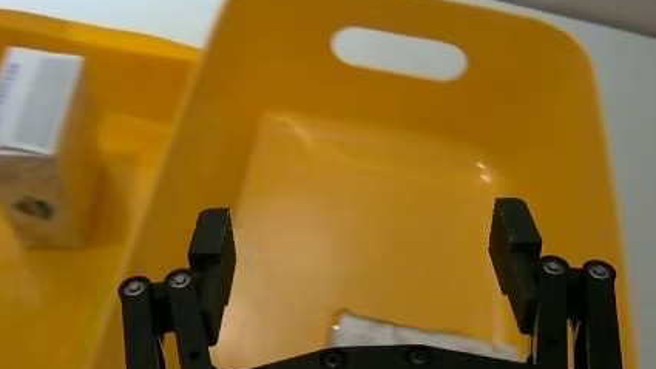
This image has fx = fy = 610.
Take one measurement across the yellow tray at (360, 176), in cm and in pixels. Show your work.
Real span ≈ 20.6 cm
Edges: (164, 169), (611, 193)
Span in pixels = √((611 − 164)² + (193 − 169)²) = 448 px
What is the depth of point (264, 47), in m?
0.365
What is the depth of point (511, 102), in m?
0.384
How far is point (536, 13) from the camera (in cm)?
52.8
